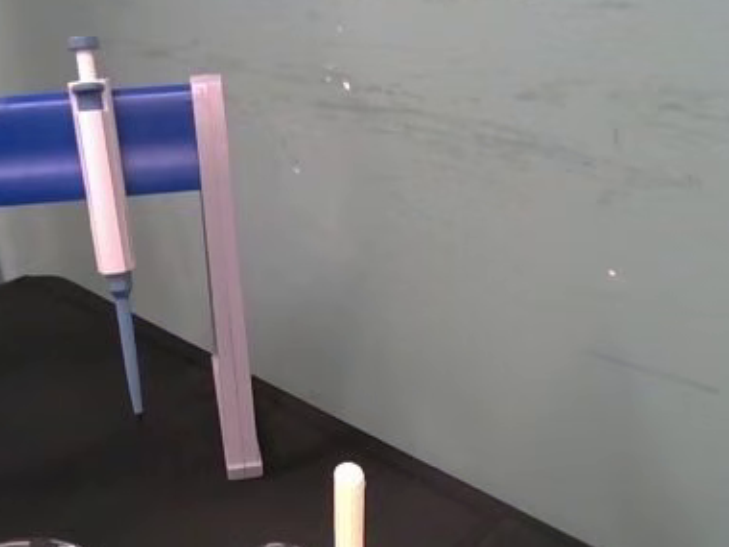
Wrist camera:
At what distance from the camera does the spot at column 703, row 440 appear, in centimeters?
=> Roughly 72 cm.
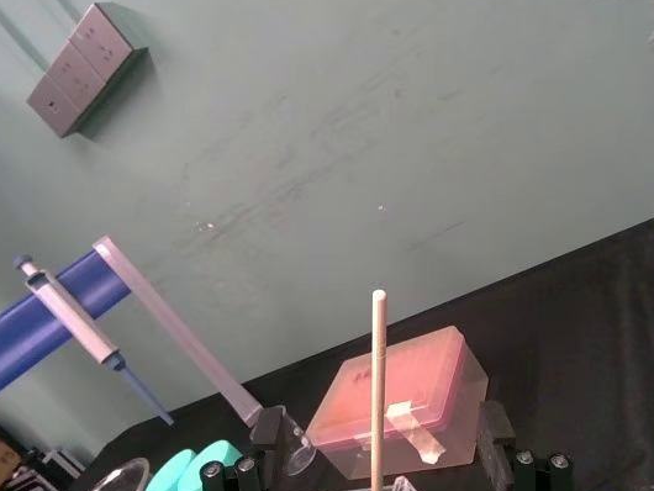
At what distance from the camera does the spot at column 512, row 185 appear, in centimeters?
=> Roughly 71 cm.
